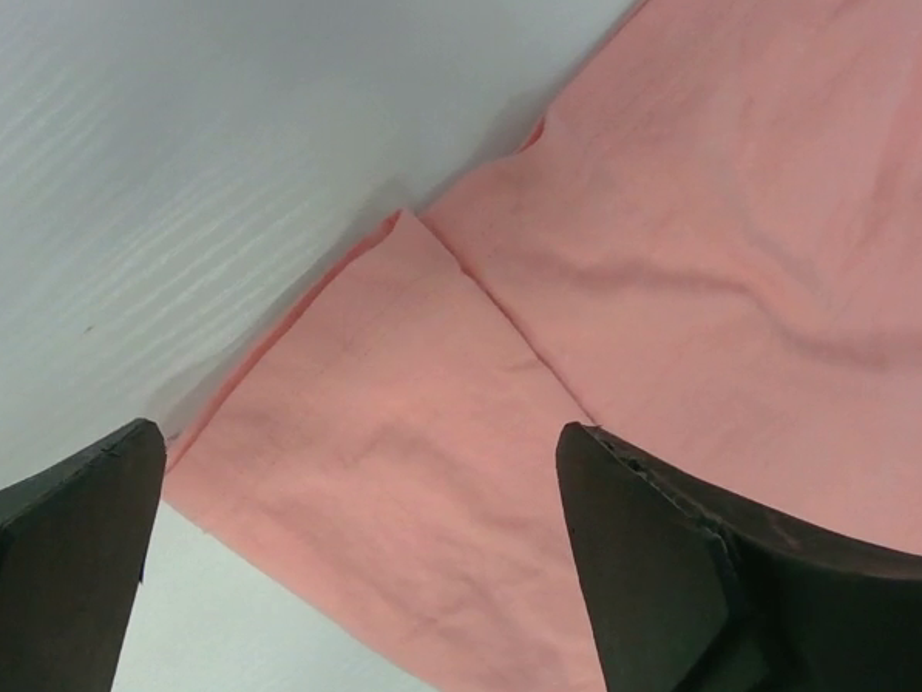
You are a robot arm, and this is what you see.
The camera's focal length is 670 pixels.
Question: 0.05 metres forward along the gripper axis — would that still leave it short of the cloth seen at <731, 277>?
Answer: yes

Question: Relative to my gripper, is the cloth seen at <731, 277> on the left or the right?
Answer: right

